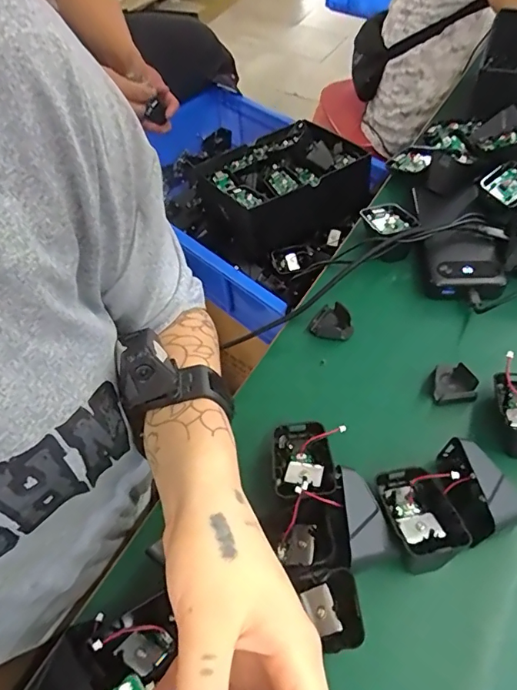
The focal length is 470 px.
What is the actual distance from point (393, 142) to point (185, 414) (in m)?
0.941

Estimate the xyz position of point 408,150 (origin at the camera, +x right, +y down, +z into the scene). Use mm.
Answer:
(186, -240, 581)

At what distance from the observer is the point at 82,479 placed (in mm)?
286

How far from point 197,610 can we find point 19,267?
0.160 meters

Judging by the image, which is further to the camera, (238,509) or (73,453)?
(73,453)

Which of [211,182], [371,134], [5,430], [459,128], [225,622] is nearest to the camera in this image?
[225,622]

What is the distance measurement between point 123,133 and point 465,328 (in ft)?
1.124

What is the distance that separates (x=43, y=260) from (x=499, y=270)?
406 millimetres

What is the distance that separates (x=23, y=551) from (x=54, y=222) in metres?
0.196

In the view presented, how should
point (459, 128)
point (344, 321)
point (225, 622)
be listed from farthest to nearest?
point (459, 128) → point (344, 321) → point (225, 622)

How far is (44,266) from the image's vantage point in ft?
0.708

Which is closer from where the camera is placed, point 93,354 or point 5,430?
point 5,430

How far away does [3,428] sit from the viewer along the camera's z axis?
0.711ft

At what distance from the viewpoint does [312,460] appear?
1.220ft

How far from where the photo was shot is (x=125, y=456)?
1.080ft

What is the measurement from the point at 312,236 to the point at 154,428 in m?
0.600

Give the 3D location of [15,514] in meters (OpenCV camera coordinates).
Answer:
(-0.130, 0.091, 0.252)

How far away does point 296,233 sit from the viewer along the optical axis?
0.799 metres

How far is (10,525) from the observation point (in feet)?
0.841

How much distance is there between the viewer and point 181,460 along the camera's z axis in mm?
257

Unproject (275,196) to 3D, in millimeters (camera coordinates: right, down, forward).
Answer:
(27, -232, 738)

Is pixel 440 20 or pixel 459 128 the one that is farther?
pixel 440 20

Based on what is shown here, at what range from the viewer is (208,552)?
0.203 metres
